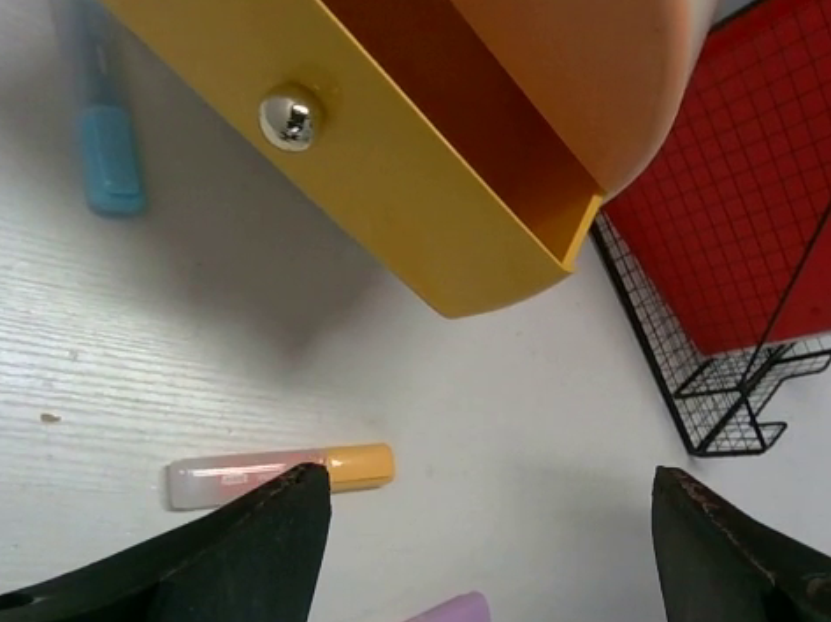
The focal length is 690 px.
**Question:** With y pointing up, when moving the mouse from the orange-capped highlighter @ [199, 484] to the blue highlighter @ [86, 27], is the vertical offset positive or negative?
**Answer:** positive

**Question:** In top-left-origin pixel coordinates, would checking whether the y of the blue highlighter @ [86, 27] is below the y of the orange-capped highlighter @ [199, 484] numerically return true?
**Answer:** yes

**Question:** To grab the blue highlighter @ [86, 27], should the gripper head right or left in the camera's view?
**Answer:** left

